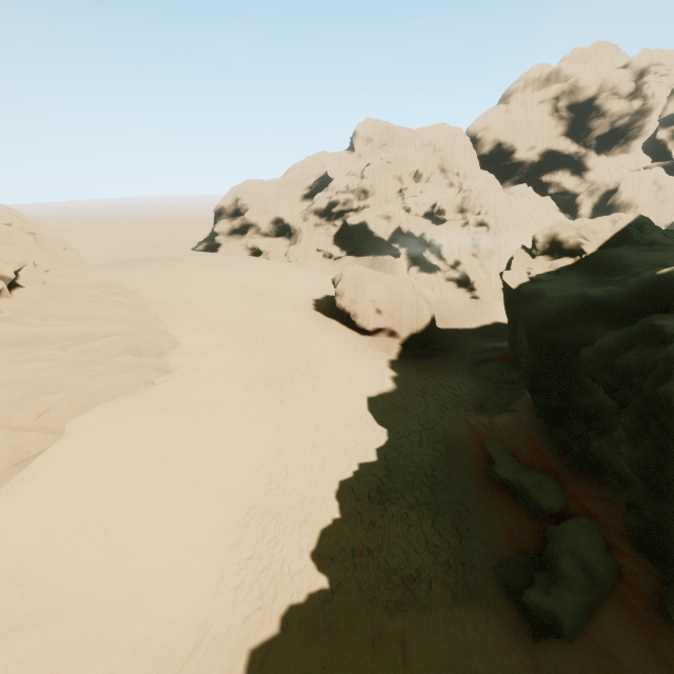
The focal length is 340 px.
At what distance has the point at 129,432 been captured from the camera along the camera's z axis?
474 inches

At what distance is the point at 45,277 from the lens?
763 inches

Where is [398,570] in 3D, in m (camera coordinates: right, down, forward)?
(2.07, 7.83, 11.31)

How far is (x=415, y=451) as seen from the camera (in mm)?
16750

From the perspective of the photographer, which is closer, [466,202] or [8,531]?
[8,531]

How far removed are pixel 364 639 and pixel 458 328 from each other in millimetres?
29476

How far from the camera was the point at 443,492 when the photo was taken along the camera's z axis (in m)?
14.5

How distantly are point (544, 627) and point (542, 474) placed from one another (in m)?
5.66

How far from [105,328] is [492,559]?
61.3 ft

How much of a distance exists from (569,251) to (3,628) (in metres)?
28.0

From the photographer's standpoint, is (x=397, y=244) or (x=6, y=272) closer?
(x=6, y=272)

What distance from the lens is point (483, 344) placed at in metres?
30.6

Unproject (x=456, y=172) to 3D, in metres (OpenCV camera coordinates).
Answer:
(23.76, -32.77, 67.00)

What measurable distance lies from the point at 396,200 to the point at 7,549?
2601 inches

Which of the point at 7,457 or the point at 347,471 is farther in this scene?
the point at 347,471

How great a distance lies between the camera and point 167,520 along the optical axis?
10953 millimetres

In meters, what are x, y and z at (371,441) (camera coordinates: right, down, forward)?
(1.75, 5.37, 17.27)

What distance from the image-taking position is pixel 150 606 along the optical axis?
890cm

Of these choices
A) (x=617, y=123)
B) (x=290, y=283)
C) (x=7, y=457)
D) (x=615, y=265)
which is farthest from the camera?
(x=617, y=123)

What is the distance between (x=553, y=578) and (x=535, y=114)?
324ft

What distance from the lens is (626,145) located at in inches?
2825

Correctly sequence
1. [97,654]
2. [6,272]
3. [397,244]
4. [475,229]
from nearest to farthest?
[97,654], [6,272], [475,229], [397,244]

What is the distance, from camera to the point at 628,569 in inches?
367
